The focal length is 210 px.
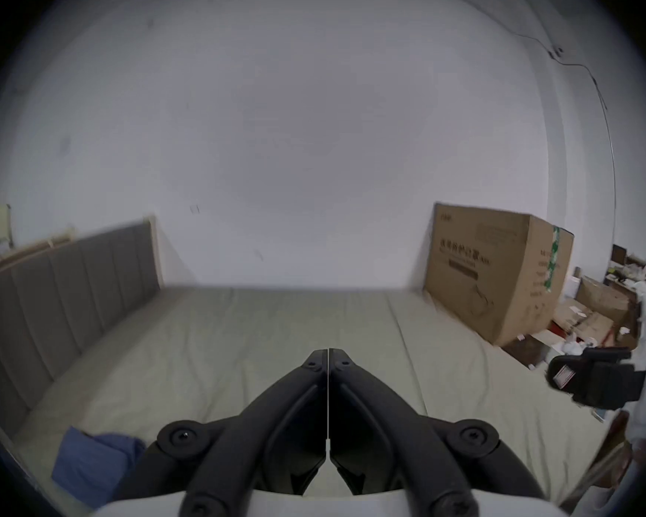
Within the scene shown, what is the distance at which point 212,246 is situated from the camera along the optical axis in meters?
0.967

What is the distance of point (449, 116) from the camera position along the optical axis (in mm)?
909

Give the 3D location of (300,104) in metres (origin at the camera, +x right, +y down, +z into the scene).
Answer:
(-0.108, -0.738, 0.836)

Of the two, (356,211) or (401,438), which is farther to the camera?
(356,211)

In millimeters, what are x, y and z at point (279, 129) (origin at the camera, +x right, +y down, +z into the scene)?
(-206, -605, 861)

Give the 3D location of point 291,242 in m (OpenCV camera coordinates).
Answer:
(-0.154, -0.079, 1.013)

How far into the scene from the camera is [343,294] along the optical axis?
1.024 metres

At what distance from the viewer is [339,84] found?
82.3 centimetres

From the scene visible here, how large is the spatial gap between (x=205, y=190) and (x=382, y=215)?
2.918 ft

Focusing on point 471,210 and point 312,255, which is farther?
point 312,255

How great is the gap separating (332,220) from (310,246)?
169 millimetres

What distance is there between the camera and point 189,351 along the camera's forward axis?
515 mm

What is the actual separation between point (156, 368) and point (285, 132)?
1044 millimetres

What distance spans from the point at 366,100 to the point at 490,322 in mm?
1153

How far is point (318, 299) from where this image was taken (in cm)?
95.1

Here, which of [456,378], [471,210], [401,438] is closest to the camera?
[401,438]

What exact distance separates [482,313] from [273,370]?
31.66 inches

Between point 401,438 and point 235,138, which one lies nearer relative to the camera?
point 401,438

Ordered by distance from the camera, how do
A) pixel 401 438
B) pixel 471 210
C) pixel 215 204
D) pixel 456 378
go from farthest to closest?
pixel 215 204
pixel 471 210
pixel 456 378
pixel 401 438

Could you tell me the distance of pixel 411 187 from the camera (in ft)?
3.320

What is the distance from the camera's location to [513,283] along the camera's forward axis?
54.2 centimetres

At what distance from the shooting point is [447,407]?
1.198 ft

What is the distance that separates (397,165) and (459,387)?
0.992m
